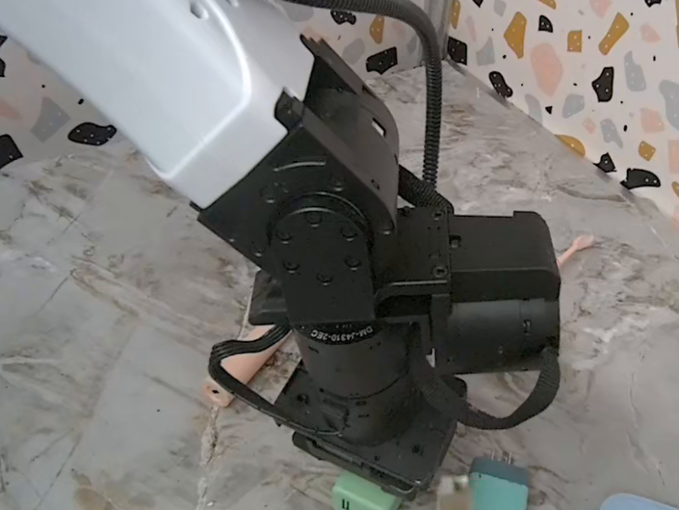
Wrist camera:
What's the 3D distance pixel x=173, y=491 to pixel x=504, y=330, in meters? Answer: 0.273 meters or so.
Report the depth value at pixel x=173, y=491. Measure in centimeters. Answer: I'd estimate 45.1 centimeters.
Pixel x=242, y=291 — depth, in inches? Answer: That's 22.9 inches.
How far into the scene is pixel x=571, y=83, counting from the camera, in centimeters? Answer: 79.1 centimeters from the camera.
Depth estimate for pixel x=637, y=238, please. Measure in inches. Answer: I'd estimate 26.2 inches.
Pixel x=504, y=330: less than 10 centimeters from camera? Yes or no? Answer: no
